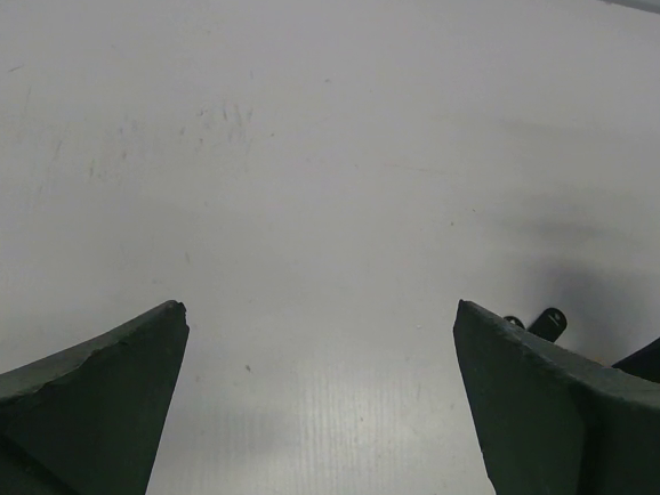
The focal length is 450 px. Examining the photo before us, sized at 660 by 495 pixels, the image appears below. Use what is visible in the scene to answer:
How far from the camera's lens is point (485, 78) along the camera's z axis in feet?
1.487

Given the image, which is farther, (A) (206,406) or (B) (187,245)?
(B) (187,245)

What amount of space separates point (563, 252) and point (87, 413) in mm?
419

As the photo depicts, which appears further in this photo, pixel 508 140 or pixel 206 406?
pixel 508 140

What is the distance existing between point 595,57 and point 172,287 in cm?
51.0

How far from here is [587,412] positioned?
0.243 ft

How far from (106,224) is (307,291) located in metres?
0.154

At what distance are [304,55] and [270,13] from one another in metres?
0.053

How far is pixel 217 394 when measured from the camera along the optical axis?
0.302 metres

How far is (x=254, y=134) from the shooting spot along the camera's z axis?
0.369 metres

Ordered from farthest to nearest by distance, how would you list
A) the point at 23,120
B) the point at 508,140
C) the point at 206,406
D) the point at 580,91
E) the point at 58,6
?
the point at 580,91
the point at 508,140
the point at 58,6
the point at 23,120
the point at 206,406

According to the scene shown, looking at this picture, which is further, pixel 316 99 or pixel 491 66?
pixel 491 66

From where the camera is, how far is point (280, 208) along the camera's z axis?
0.355m

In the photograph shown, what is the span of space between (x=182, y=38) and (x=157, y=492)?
0.350 metres

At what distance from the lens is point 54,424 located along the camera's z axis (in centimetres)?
7.5

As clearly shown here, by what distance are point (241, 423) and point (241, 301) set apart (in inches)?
3.31

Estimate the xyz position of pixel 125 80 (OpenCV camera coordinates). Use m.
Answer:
(-0.165, -0.134, 0.355)

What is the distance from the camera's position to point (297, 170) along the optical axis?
1.211 feet

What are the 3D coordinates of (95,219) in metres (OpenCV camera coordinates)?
(-0.169, -0.020, 0.317)

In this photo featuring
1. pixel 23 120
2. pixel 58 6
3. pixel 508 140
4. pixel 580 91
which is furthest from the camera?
pixel 580 91

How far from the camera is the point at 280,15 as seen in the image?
1.356 feet

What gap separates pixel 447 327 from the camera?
36.0 cm

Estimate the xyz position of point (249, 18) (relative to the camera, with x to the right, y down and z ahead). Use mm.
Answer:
(-73, -207, 404)
